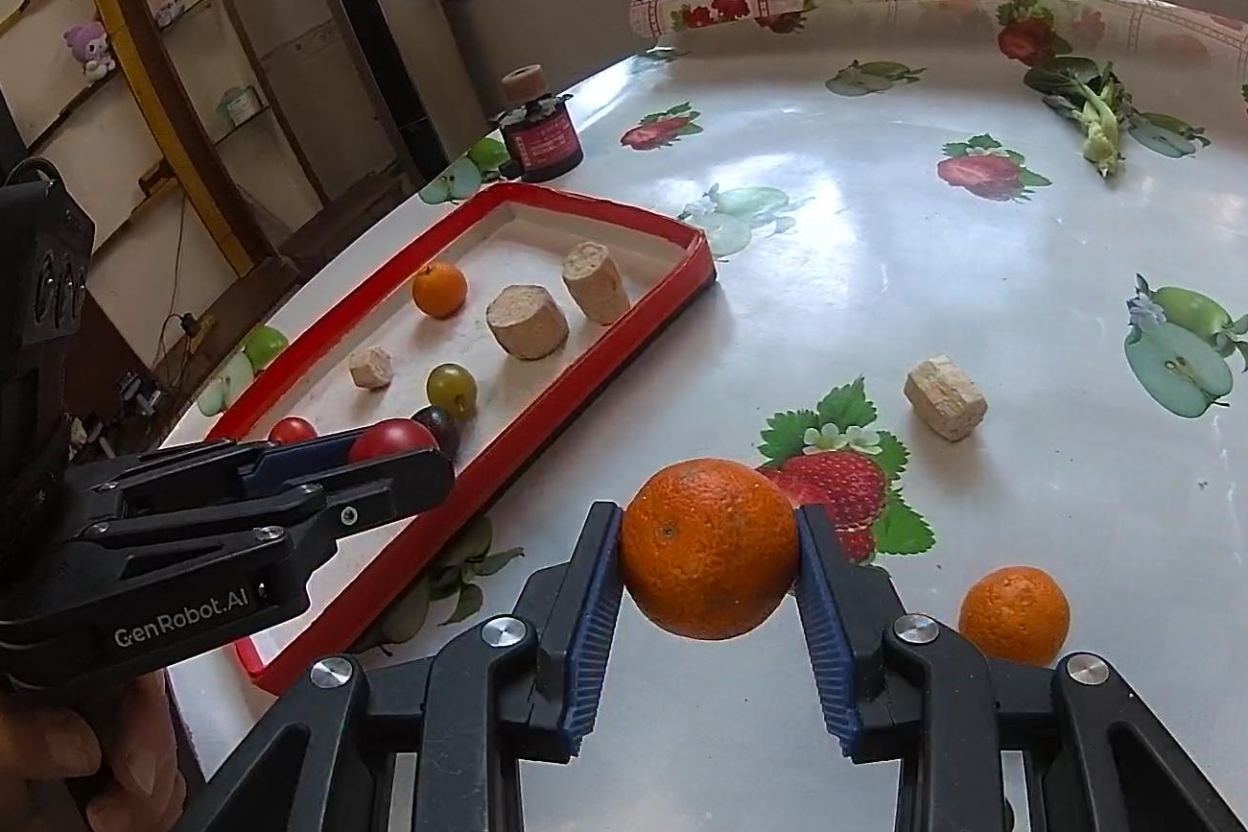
If the gripper ignored the item closer to the image's bottom edge, which of the orange at <707, 535> or the dark jar would it pick? The dark jar
Counting pixel rows from the top of the image, which of the dark jar or the orange at <707, 535> has the higher row index? The orange
